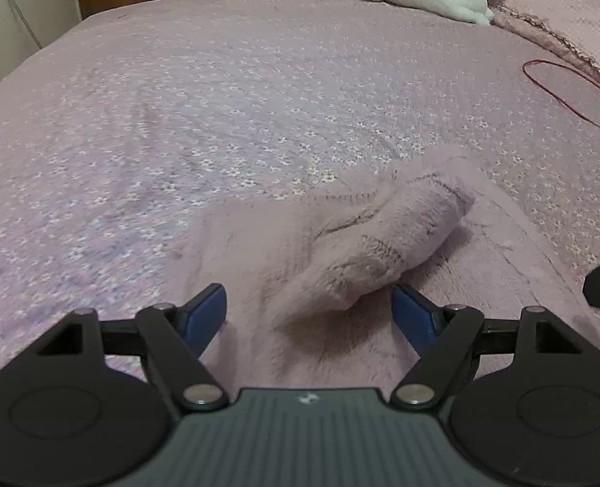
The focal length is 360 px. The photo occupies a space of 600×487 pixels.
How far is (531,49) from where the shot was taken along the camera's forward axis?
2.030 feet

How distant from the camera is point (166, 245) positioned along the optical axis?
254 millimetres

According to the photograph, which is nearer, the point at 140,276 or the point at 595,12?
the point at 140,276

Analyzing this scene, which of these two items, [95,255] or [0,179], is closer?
[95,255]

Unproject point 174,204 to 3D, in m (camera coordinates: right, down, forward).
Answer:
(-0.102, -0.030, 0.283)

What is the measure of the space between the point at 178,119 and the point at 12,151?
24.6 cm

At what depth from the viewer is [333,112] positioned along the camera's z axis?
39.2 cm

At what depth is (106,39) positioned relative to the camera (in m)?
0.690

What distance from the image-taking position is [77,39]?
74.4 cm

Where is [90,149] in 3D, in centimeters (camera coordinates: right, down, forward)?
(-23.4, -9.8, 34.5)

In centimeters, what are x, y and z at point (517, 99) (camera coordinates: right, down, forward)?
(31.4, -20.0, 42.5)

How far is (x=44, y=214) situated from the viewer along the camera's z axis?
277mm

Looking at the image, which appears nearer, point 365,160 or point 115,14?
point 365,160

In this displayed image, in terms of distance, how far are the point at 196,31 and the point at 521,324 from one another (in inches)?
31.29

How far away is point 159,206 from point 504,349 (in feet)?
0.874

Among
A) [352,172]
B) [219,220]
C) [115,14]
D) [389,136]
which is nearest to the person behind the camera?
[219,220]

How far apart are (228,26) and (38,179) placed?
558 millimetres

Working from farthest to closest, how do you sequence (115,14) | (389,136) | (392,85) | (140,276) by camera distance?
(115,14) → (392,85) → (389,136) → (140,276)

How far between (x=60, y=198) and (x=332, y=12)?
75.9 centimetres

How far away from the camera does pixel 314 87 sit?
43.7 centimetres

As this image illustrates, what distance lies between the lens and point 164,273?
237 mm

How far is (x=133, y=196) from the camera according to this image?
29.0 cm

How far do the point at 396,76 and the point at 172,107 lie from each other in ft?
1.017
